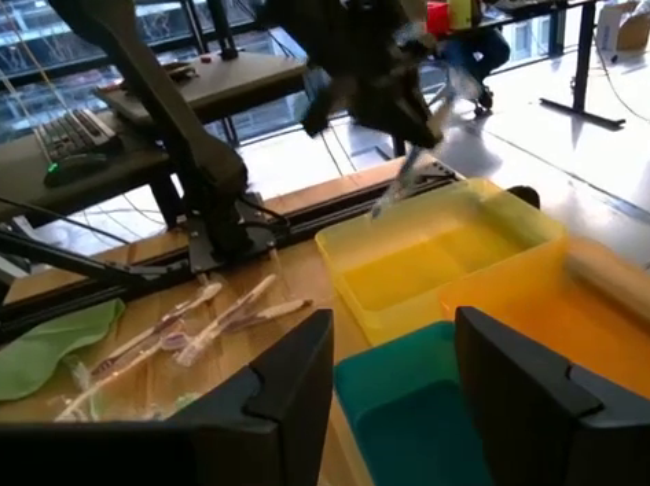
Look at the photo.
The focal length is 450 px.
(1) What's the forward offset of the teal bin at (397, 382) from the fingertips along the tool axis?
Options: 17 inches | 10 inches
Solution: 10 inches
(2) Should the arm shift up or down, in the image from its camera, to be aimed at the teal bin?
Options: up | down
Solution: down
